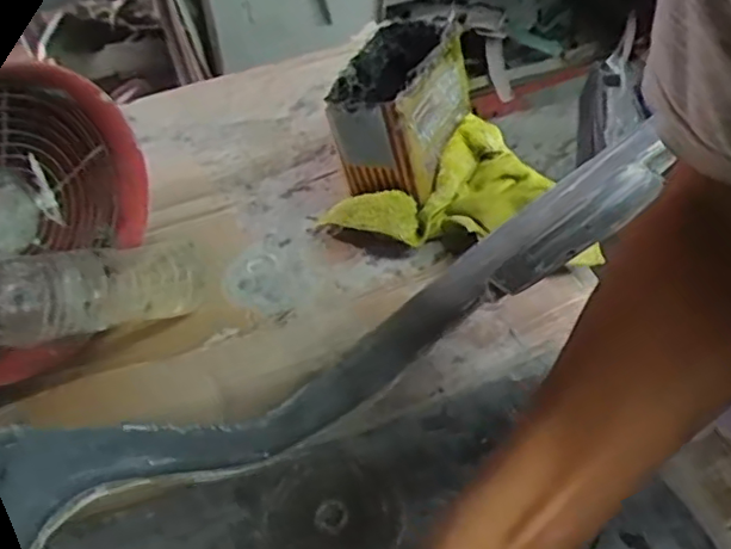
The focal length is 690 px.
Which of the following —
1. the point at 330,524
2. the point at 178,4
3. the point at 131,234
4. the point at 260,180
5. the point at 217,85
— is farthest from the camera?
the point at 178,4

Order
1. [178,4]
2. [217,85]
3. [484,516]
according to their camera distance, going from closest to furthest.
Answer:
[484,516]
[217,85]
[178,4]

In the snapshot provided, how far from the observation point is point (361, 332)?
666 mm

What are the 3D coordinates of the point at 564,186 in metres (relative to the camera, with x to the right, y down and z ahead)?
(0.171, -0.075, 0.593)

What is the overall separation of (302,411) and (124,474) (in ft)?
0.459

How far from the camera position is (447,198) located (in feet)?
2.433

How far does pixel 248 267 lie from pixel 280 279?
1.73 inches

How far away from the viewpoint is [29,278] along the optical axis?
581mm

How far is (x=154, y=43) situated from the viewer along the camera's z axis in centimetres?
195.4

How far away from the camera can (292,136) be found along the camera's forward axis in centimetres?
92.3

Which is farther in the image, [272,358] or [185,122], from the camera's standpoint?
[185,122]

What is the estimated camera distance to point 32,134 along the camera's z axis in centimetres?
60.3

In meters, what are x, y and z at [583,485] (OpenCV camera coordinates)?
(0.105, 0.101, 0.331)

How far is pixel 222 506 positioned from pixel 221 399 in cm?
10.4

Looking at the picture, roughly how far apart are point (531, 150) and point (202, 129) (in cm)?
136.7

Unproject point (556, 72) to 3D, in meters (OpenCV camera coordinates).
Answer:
(0.661, -0.700, 2.391)

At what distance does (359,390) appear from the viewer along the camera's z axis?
1.713 ft

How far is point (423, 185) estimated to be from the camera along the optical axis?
742 millimetres

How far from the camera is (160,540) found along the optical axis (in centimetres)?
51.6

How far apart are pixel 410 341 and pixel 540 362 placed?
0.124 meters

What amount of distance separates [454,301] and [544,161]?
154.6 cm

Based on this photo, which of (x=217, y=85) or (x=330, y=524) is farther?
(x=217, y=85)

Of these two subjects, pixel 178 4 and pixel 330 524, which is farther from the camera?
pixel 178 4
